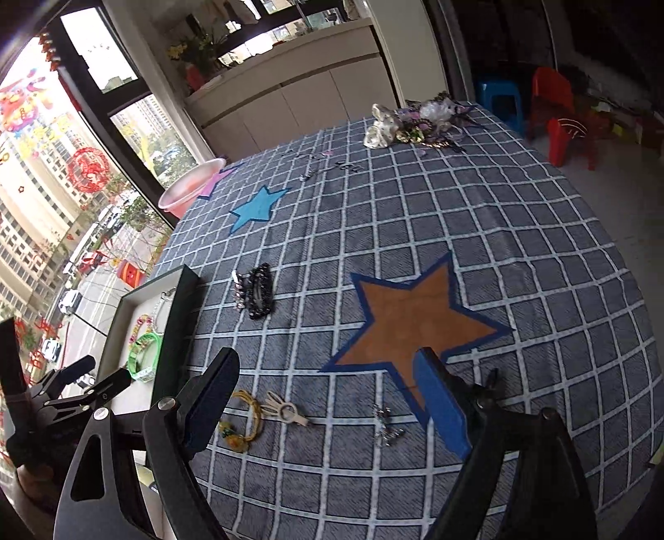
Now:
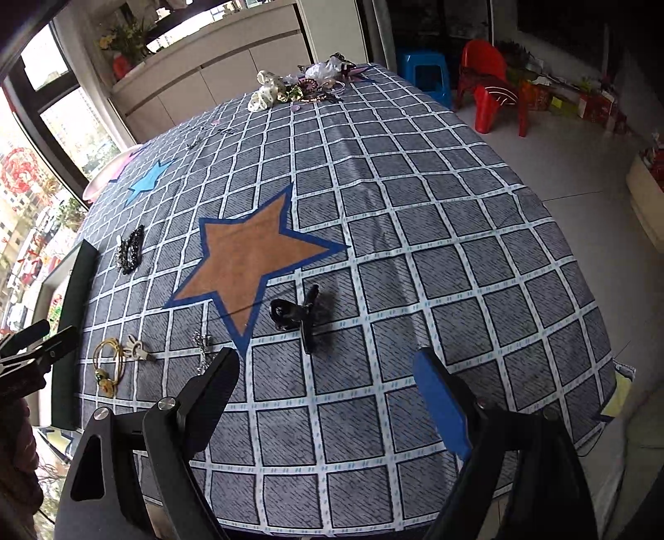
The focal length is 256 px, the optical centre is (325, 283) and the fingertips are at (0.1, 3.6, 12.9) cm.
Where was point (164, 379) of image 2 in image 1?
[326, 446]
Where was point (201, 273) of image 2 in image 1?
[367, 339]
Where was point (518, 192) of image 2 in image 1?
[623, 277]
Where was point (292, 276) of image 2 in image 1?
[470, 355]
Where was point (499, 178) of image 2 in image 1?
[611, 262]
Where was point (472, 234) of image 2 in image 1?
[596, 320]
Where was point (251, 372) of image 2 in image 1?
[432, 442]
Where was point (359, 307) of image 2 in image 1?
[523, 386]
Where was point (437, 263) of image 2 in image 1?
[573, 346]
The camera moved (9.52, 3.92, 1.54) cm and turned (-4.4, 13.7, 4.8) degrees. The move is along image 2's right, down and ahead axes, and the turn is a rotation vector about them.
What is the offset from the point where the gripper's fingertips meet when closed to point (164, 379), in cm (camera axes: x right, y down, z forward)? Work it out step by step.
Match in image 1: (326, 446)
Lens distortion: too large to triangulate
Depth by eye ≈ 16.1 cm
Right of the camera ≈ -12.6 cm
Down from the camera ≈ 7.5 cm
Offset = (right, down, depth) - fingertips = (-12.6, 7.5, 16.1) - (0.1, 3.6, 12.9) = (-12.7, 3.9, 3.2) cm
Between the fingers? no
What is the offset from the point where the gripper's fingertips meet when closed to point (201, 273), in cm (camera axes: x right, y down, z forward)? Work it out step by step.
Match in image 1: (367, 339)
Lens distortion: too large to triangulate
Depth by eye ≈ 20.4 cm
Right of the camera ≈ -10.8 cm
Down from the camera ≈ -0.9 cm
Offset = (right, down, depth) - fingertips = (-10.8, -0.9, 20.4) - (0.1, 3.6, 12.9) = (-10.9, -4.5, 7.5) cm
Between the fingers? no
